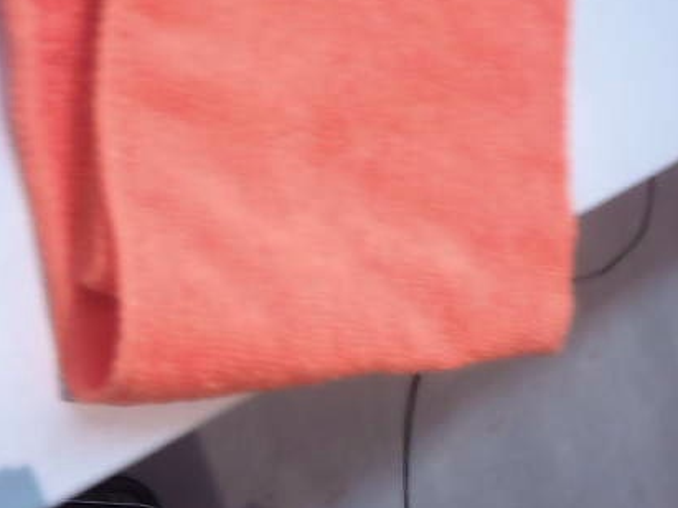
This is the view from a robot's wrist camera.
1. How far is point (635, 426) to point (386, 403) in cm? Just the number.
71.5
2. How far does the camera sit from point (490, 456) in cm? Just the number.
131.6
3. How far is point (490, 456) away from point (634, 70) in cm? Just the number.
109.4
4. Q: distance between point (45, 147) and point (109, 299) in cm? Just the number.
3.4
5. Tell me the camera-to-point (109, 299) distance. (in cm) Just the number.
15.7
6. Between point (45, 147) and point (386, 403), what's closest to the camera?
point (45, 147)
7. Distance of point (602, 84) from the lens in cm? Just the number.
30.3
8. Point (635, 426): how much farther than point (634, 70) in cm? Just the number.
129.1
